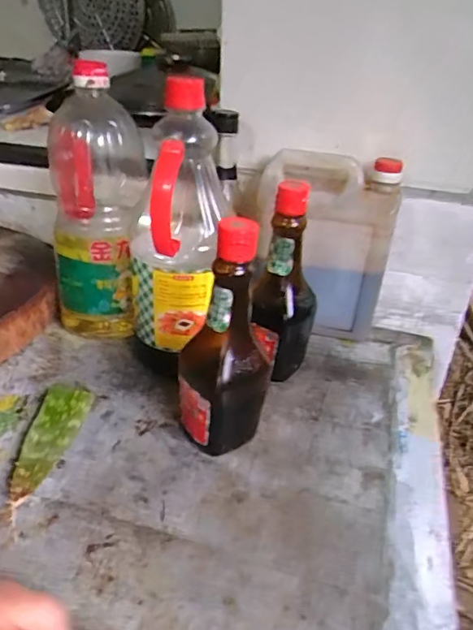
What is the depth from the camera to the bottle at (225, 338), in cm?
41.2
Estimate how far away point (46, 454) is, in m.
0.41
